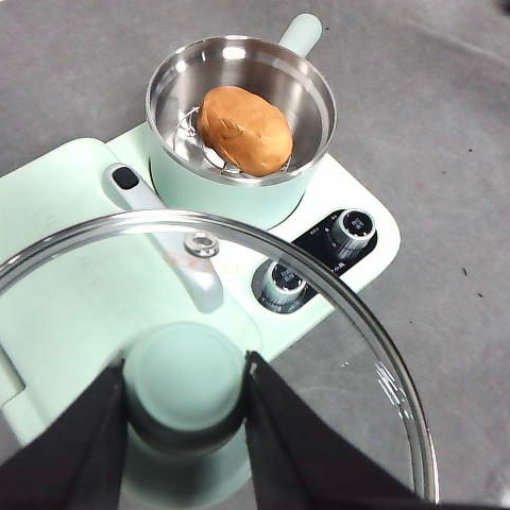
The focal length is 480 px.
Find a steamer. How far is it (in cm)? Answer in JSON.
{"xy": [209, 197], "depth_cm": 39.0}
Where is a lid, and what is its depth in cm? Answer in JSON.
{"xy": [50, 352], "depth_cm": 35.3}
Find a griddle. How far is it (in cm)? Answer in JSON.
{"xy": [66, 308], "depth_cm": 36.5}
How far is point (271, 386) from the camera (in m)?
0.101
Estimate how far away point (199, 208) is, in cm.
41.1
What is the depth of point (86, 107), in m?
0.562
